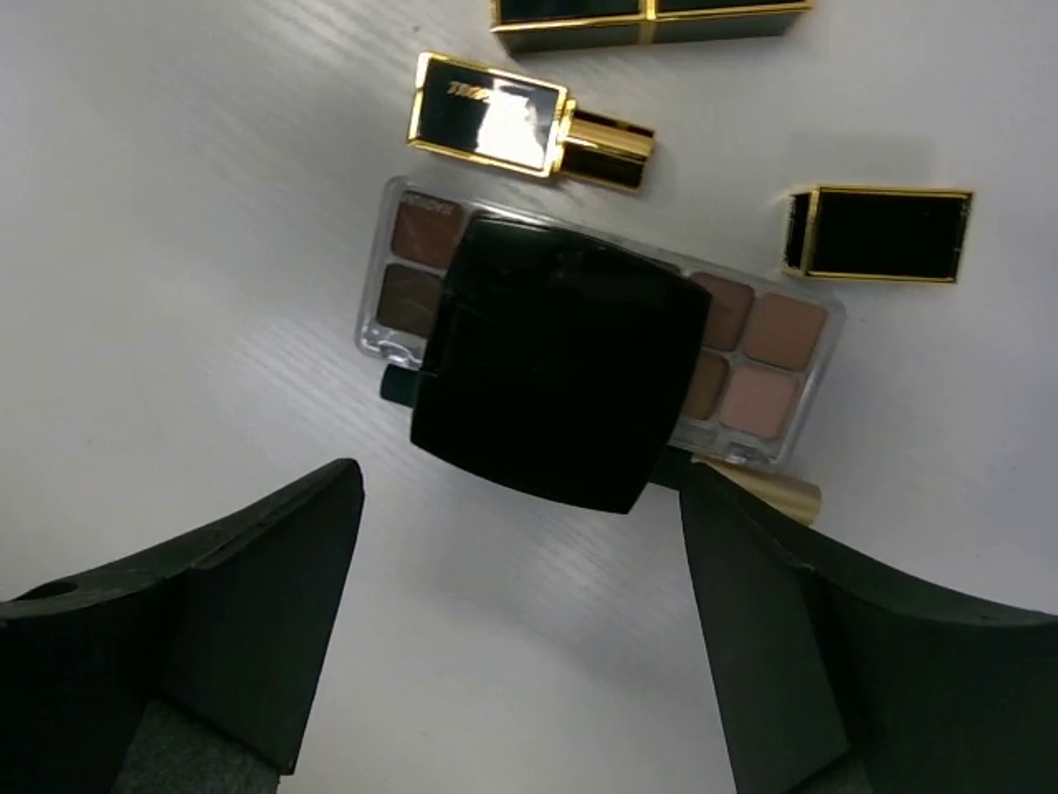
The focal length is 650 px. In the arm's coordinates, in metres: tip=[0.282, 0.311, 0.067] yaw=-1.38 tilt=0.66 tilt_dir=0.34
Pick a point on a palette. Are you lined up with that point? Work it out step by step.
Palette: pixel (764, 361)
Going straight down, the gripper lands at: (531, 447)
Offset right in the picture: about 0.063 m
Offset up in the picture: about 0.020 m
Picture right, in the arm's axes = (cos(yaw), sin(yaw)) = (cos(-1.38), sin(-1.38)) = (0.190, -0.982)
Picture up, in the arm's axes = (-sin(yaw), cos(yaw)) = (0.982, 0.190)
Move = offset right * picture right + offset up * picture up = 0.063 * (0.190, -0.982) + 0.020 * (0.982, 0.190) = (0.032, -0.058) m
Target = tip + move = (0.282, 0.311) + (0.032, -0.058) = (0.314, 0.253) m
Length of the move = sqrt(0.032^2 + (-0.058)^2) = 0.066 m
Lined up (within 0.02 m)? 0.066 >= 0.02, so no
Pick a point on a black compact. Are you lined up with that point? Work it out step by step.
Black compact: pixel (554, 356)
Going straight down, the gripper lands at: (531, 447)
Offset right in the picture: about 0.006 m
Offset up in the picture: about 0.024 m
Picture right, in the arm's axes = (cos(yaw), sin(yaw)) = (cos(-1.38), sin(-1.38)) = (0.190, -0.982)
Picture up, in the arm's axes = (-sin(yaw), cos(yaw)) = (0.982, 0.190)
Move = offset right * picture right + offset up * picture up = 0.006 * (0.190, -0.982) + 0.024 * (0.982, 0.190) = (0.025, -0.001) m
Target = tip + move = (0.282, 0.311) + (0.025, -0.001) = (0.307, 0.310) m
Length of the move = sqrt(0.025^2 + (-0.001)^2) = 0.025 m
Lined up (within 0.02 m)? 0.025 >= 0.02, so no
